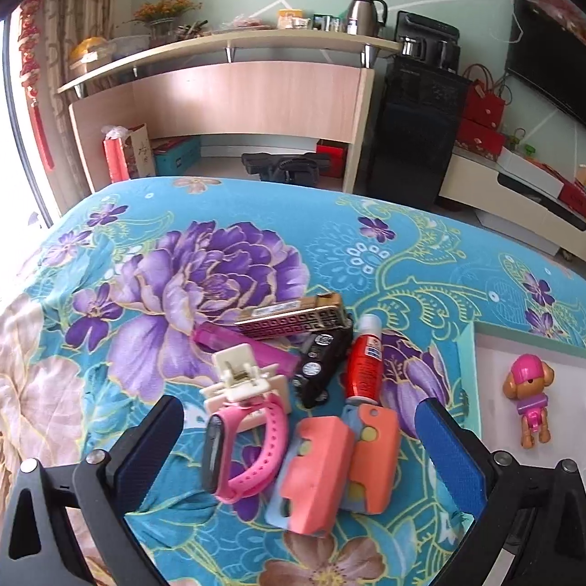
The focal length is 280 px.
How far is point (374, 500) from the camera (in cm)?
12.9
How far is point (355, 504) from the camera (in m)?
0.129
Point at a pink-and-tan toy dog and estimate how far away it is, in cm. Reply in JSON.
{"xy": [524, 384], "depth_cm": 16.6}
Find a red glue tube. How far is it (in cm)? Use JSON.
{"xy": [363, 382], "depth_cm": 17.9}
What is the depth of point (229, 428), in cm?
12.4
